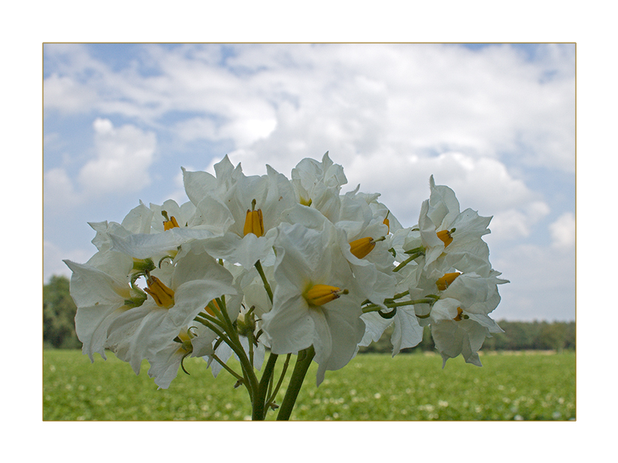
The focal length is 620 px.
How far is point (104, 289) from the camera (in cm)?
14.3
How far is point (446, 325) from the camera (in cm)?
14.9
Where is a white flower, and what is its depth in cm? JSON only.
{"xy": [313, 299], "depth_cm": 13.0}
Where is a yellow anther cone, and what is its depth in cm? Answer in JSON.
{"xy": [322, 295], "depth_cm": 12.9}
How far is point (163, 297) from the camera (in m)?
0.136
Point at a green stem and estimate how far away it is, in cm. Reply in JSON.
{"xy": [238, 352], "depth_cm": 14.6}
